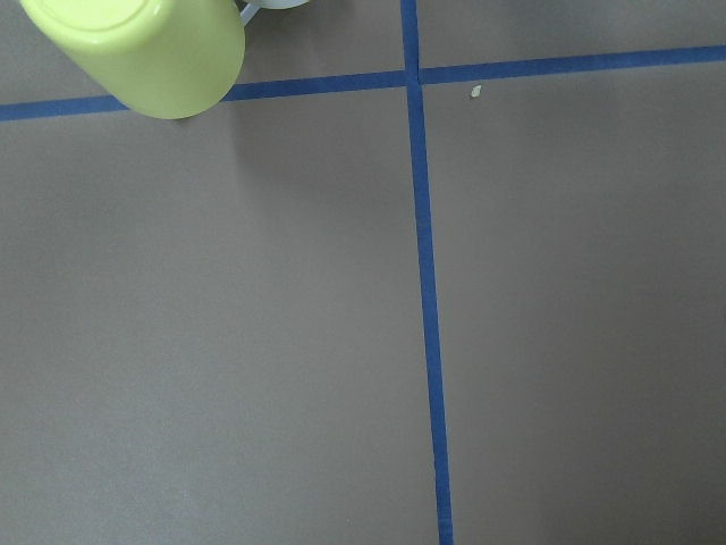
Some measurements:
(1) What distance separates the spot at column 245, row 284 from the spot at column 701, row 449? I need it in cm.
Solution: about 33.6cm
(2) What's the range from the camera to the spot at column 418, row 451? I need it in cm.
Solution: about 36.5cm
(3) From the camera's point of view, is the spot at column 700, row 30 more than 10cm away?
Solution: yes
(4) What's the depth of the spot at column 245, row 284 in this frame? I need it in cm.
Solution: about 35.0cm
